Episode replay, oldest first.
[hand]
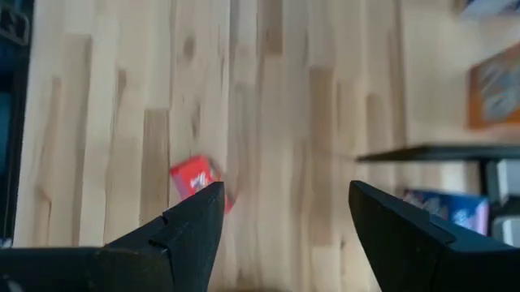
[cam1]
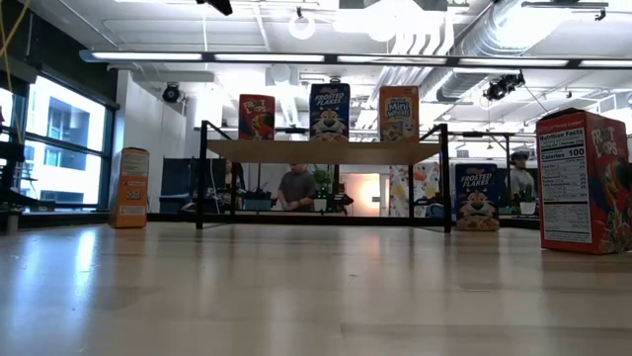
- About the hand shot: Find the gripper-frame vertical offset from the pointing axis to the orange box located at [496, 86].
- 0.022 m up.
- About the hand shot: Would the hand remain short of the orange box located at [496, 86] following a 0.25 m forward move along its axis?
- No.
